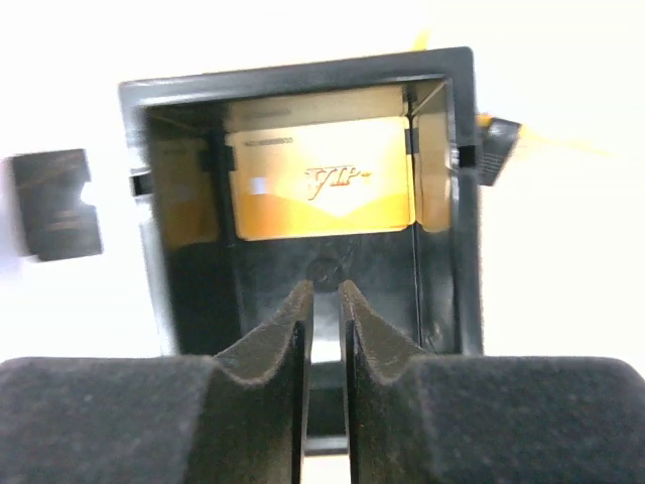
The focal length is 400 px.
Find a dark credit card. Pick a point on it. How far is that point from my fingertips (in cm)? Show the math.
Where the fingertips would meet: pixel (326, 289), depth ≈ 15.0 cm
Dark credit card: pixel (57, 202), depth ≈ 21.7 cm
Forward = object depth - fingertip depth = 21.7 - 15.0 = 6.7 cm
Right of the fingertips ≈ -14.9 cm
Down from the fingertips ≈ -4.1 cm
Straight-line distance = √(forward² + right² + down²) = √(6.7² + (-14.9)² + (-4.1)²) = 16.8 cm
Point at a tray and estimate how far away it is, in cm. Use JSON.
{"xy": [301, 76], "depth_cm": 13.4}
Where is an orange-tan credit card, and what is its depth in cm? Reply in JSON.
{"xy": [323, 182], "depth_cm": 20.5}
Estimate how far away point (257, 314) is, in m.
0.22
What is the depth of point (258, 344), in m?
0.09
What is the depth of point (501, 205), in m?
0.21
